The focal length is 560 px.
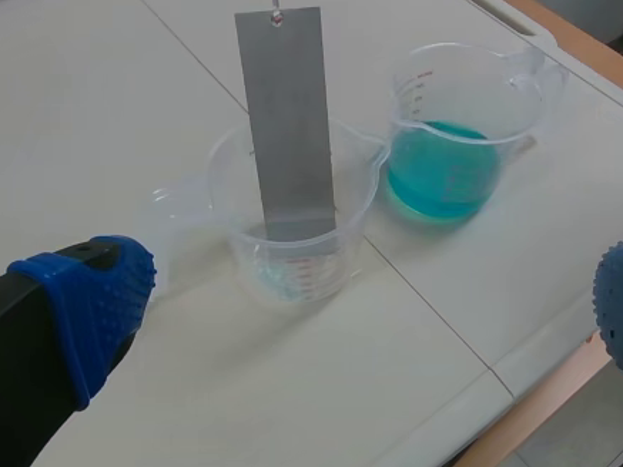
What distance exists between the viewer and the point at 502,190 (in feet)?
1.368

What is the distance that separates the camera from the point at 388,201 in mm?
407

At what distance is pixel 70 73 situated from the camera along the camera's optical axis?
0.486 m

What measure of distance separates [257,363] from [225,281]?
0.062 metres

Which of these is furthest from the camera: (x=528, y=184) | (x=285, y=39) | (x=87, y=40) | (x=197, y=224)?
(x=87, y=40)

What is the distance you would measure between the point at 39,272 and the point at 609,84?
525mm

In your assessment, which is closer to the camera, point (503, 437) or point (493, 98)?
point (493, 98)

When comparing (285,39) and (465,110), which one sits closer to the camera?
(285,39)

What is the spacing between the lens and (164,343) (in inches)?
13.68

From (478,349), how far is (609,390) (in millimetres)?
1076

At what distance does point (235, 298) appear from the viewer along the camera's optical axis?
365mm

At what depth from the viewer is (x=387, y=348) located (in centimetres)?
34.6

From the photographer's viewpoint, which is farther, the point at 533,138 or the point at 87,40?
the point at 87,40

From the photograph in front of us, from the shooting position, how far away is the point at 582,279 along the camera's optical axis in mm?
373

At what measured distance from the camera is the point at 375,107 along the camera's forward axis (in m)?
0.470

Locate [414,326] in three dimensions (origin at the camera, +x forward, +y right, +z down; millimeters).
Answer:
(354, 65, 59)

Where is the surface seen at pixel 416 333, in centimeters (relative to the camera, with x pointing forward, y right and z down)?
(35.1, 6.6, 6.3)

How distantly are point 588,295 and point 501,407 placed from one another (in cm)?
10.3

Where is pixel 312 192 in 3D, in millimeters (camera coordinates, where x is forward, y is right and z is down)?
(332, 1, -24)

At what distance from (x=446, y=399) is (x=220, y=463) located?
13.5 centimetres

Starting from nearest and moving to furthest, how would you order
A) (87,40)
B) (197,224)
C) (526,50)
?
(197,224) < (526,50) < (87,40)

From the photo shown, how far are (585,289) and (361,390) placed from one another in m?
0.167

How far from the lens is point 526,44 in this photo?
1.708 ft
